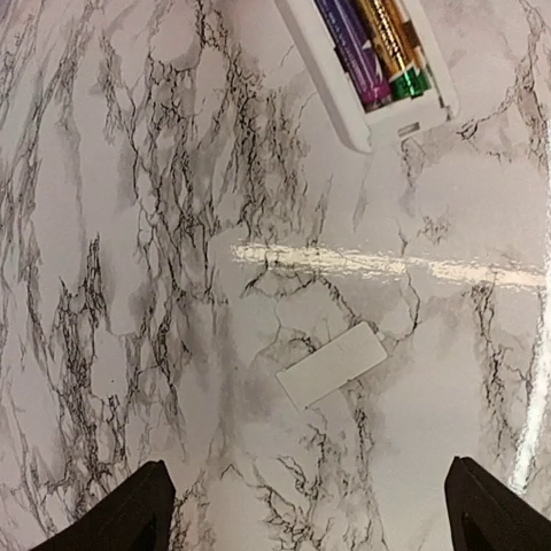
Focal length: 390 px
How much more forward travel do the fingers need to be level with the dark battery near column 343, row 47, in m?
0.041 m.
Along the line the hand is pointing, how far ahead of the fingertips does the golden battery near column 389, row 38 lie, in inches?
1.7 in.
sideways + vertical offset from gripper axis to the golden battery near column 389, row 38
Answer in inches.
Right: 0.8 in, up: 4.3 in.
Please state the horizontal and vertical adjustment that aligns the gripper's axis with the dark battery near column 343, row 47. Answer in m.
Right: 0.009 m, up: 0.107 m.
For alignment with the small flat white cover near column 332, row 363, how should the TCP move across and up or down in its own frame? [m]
Right: 0.014 m, down: 0.039 m.
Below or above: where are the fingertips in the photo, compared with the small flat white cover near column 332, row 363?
Below.
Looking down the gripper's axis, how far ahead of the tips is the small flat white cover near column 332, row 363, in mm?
111 mm.
